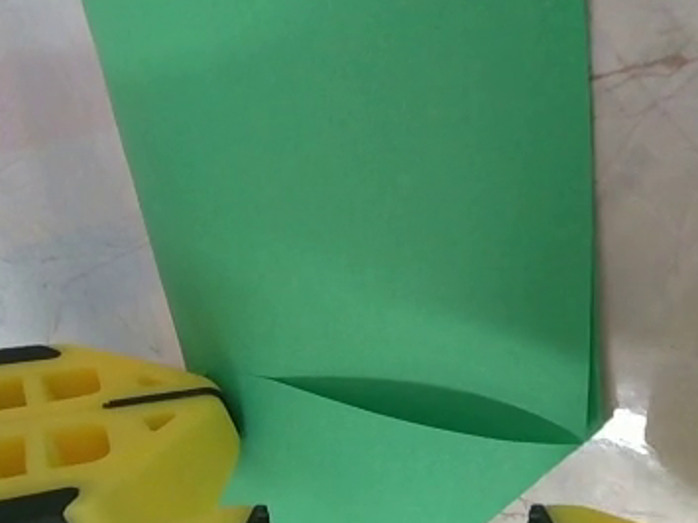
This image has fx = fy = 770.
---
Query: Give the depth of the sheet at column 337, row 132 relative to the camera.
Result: 11.9cm.
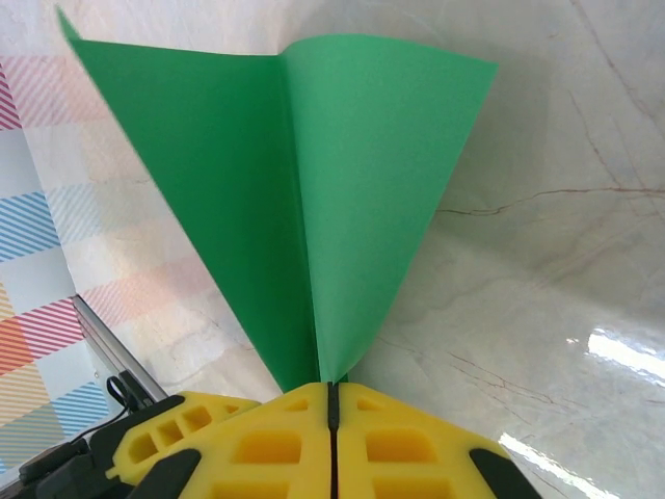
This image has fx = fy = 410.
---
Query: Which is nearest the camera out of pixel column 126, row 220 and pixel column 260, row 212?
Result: Pixel column 260, row 212.
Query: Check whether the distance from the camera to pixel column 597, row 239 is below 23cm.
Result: Yes.
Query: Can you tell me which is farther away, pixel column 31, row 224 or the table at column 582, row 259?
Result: Pixel column 31, row 224.
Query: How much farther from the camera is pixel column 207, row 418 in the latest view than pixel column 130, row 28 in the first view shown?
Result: 3.8cm.
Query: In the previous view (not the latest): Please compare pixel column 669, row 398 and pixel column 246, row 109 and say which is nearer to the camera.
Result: Pixel column 669, row 398.
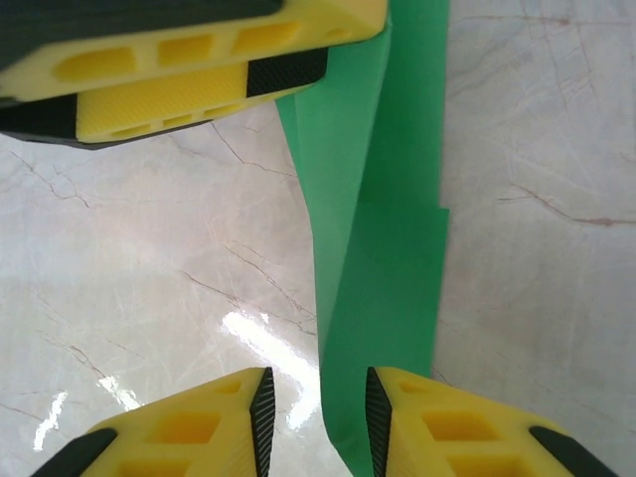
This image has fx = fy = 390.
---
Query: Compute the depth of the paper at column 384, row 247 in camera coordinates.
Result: 11.9cm.
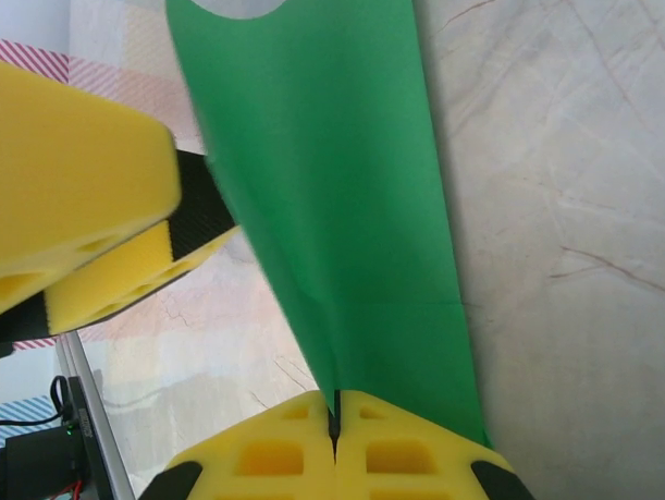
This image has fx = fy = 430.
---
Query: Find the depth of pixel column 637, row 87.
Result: 6.1cm.
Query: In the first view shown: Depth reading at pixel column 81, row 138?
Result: 17.2cm.
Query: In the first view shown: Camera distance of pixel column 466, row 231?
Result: 10.7cm.
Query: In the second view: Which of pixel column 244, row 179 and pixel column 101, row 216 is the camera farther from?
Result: Pixel column 101, row 216.
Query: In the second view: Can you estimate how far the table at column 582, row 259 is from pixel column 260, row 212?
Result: 9.2cm.
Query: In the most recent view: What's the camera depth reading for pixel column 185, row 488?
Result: 5.6cm.
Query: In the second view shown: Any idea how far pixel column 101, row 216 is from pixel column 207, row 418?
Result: 26.7cm.
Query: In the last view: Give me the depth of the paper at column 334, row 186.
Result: 10.6cm.
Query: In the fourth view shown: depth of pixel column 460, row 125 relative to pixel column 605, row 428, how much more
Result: 2.0cm.
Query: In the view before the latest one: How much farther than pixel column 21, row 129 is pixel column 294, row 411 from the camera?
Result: 4.9cm.
